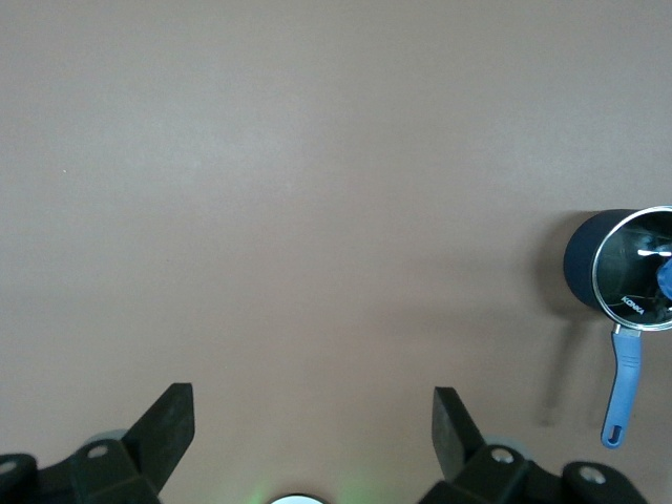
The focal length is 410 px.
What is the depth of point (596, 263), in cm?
54.3
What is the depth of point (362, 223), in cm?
62.5
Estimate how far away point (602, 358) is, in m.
0.65
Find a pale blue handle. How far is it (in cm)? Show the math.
Pixel: (626, 340)
Edges: (616, 447), (628, 329)
Size in the image = √((628 - 616)² + (447 - 329)²) = 119 px
Actual size ≈ 16.9 cm
Depth = focal length × actual size / size in the image = 410 × 16.9 / 119 = 58.2 cm
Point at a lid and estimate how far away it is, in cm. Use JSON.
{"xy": [631, 270], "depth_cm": 58.9}
